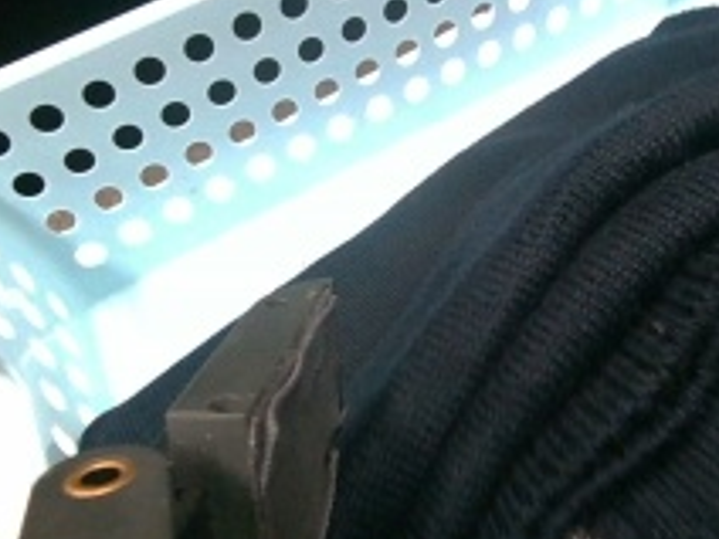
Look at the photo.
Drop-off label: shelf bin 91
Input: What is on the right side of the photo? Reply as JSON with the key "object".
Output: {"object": "dark knit fabric"}
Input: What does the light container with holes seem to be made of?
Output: It seems to be made of plastic.
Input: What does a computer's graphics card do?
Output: It processes and renders the images shown on the screen.
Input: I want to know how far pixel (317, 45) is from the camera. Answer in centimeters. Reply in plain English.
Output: Seen from the camera, pixel (317, 45) lies at a depth of 23.3 centimeters.
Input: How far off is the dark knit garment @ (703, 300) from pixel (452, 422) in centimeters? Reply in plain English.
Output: Pixel (452, 422) and the dark knit garment @ (703, 300) sit about 3.3 centimeters from each other.
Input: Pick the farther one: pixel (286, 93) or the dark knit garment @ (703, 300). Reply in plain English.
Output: Of pixel (286, 93) and the dark knit garment @ (703, 300), the more remote from the camera is pixel (286, 93).
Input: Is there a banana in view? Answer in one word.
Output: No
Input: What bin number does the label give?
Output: Bin 91
